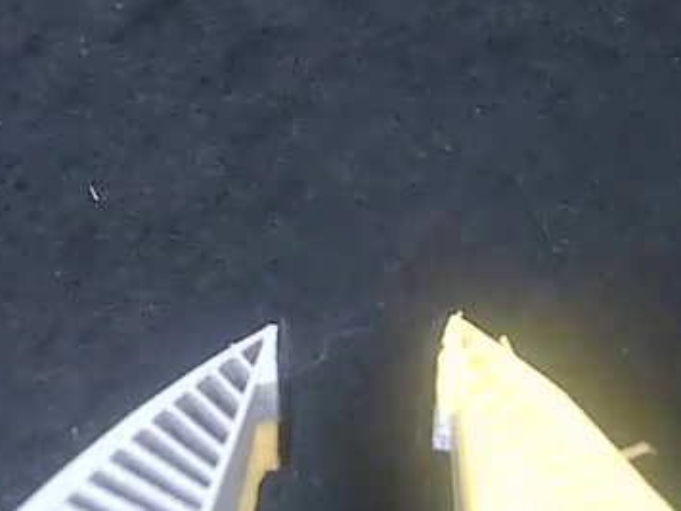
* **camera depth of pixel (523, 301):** 6.5 inches
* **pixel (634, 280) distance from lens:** 6.7 inches
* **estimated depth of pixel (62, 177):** 6.2 inches
